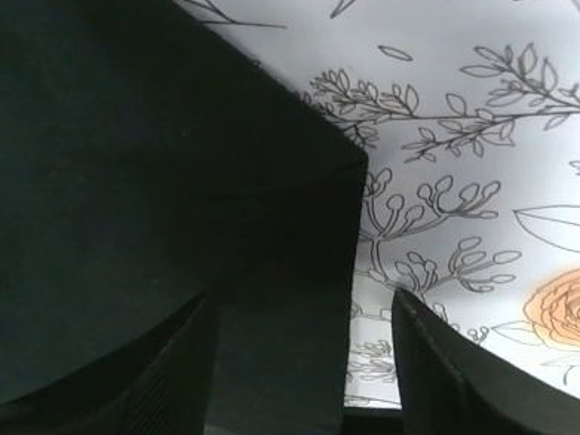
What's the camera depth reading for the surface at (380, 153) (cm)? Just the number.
11.2

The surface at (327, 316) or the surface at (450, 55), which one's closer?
surface at (450, 55)

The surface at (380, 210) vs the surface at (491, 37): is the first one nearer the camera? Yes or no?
No

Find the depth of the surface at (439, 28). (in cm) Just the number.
9.1

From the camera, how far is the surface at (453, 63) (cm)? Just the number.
9.5

